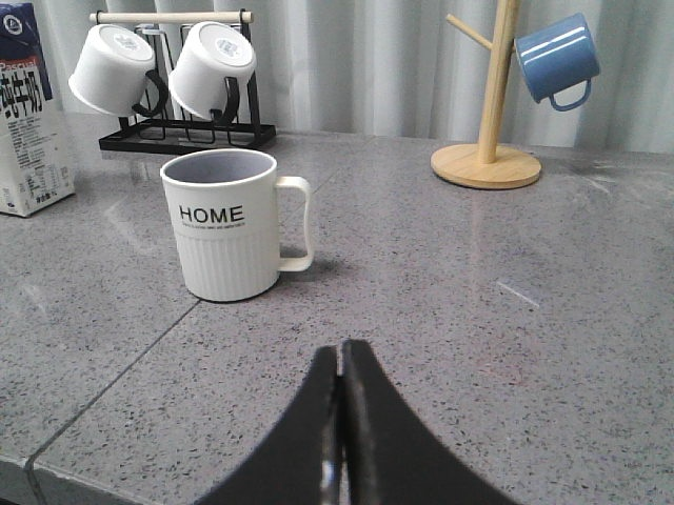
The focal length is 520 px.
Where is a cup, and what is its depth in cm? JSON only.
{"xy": [221, 189], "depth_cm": 34.4}
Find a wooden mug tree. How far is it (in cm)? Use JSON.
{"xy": [486, 165], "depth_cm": 61.7}
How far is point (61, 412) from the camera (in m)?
0.30
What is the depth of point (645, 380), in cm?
31.3
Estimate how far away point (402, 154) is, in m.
0.70
